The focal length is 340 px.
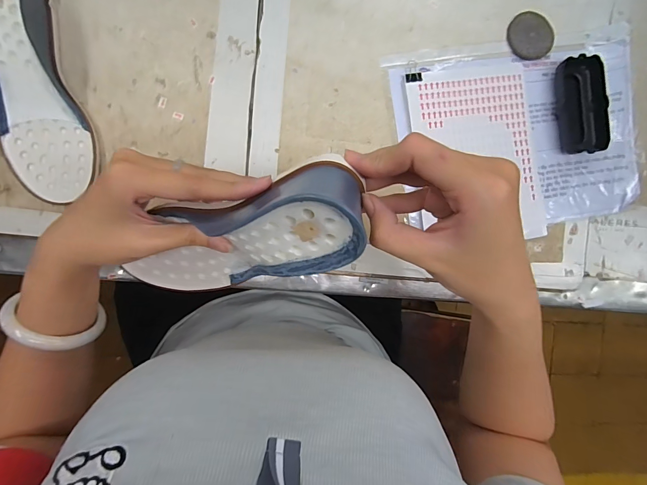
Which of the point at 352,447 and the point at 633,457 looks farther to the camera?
the point at 633,457

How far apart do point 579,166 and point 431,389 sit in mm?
441

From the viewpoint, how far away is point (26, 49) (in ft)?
1.084

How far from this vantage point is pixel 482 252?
7.48 inches

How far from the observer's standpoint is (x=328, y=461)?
0.626 ft

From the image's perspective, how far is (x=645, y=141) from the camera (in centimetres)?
44.8

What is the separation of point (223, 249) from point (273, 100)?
0.216m

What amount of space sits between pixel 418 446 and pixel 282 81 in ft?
1.218

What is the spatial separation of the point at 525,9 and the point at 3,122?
0.597 meters

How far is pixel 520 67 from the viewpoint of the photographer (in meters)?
0.413

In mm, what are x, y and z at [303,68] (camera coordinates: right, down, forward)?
(-22, -199, 390)

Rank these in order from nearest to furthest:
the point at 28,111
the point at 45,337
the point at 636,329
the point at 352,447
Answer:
the point at 352,447 → the point at 45,337 → the point at 28,111 → the point at 636,329

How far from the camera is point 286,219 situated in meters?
0.206

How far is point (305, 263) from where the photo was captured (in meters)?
0.228

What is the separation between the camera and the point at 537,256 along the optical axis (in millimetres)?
423

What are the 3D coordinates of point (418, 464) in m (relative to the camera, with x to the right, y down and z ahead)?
(0.057, 0.133, 0.204)

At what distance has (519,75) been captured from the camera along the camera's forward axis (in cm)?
40.9

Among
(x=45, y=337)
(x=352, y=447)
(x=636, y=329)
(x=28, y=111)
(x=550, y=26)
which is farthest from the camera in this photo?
(x=636, y=329)

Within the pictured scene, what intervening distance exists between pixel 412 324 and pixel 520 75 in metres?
0.453

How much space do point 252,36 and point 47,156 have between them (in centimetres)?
25.7

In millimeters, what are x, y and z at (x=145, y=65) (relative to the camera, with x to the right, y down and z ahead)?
(-194, -194, 373)

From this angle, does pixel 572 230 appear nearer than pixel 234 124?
No

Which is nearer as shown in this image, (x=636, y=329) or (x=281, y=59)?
(x=281, y=59)
